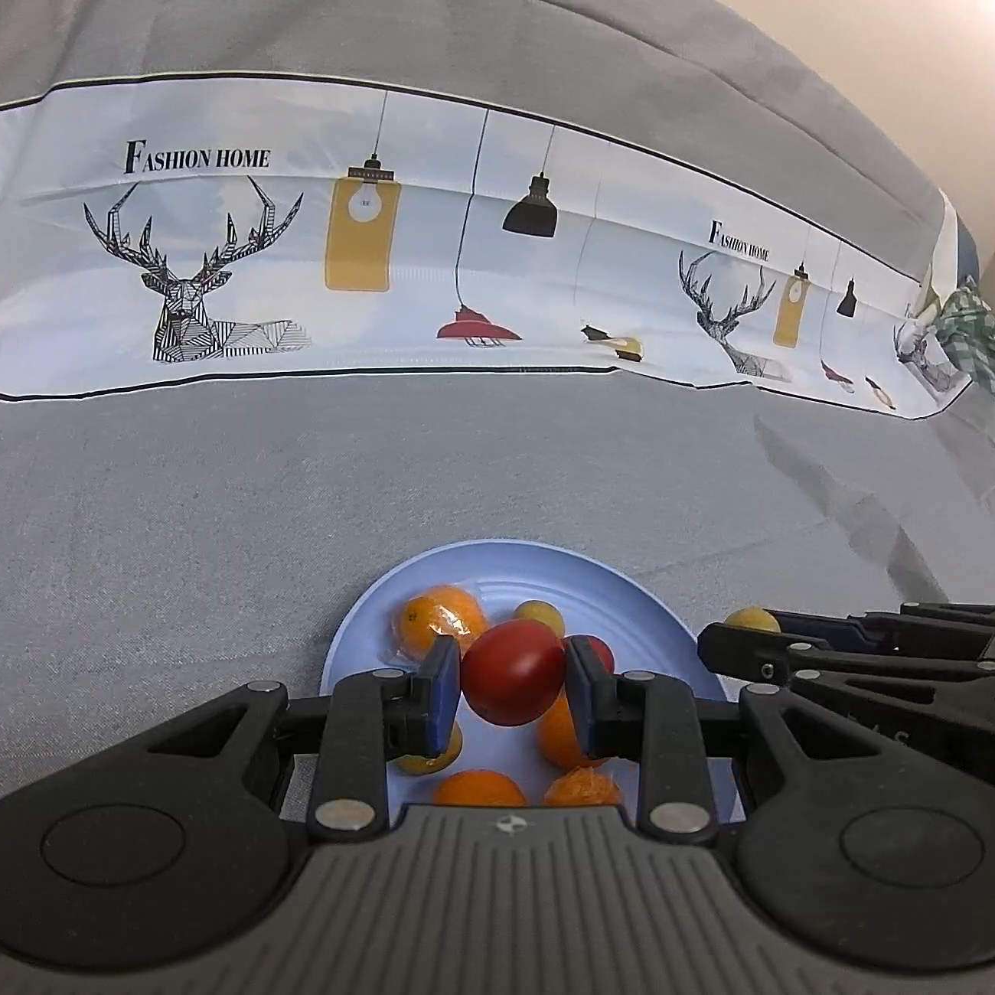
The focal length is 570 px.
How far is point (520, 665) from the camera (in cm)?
14.4
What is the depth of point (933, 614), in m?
0.176
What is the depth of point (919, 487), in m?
0.625
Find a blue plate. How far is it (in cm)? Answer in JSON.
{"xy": [597, 599], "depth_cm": 31.0}
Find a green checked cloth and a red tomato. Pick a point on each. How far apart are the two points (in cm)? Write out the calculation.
Green checked cloth: pixel (980, 344), depth ≈ 84.8 cm
Red tomato: pixel (512, 675), depth ≈ 14.4 cm
Offset in the image plane ≈ 103.0 cm
Depth offset = 84.8 − 14.4 = 70.4 cm
Straight-line distance = √(offset in the image plane² + depth offset²) = √(103.0² + 70.4²) = 124.8 cm
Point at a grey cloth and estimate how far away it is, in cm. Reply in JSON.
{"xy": [125, 557], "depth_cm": 23.7}
